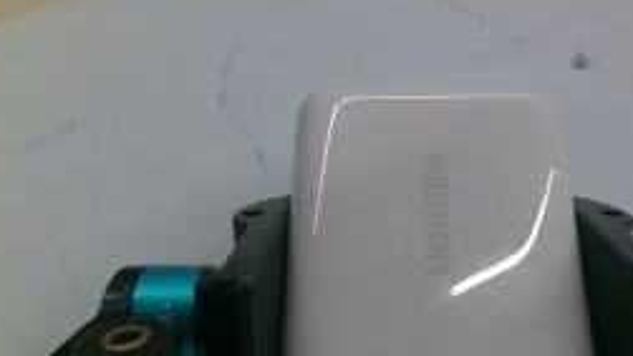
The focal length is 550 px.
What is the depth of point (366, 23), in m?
0.164
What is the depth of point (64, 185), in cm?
14.4
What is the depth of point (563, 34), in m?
0.161
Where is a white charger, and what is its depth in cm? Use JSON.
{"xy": [435, 304], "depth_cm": 8.5}
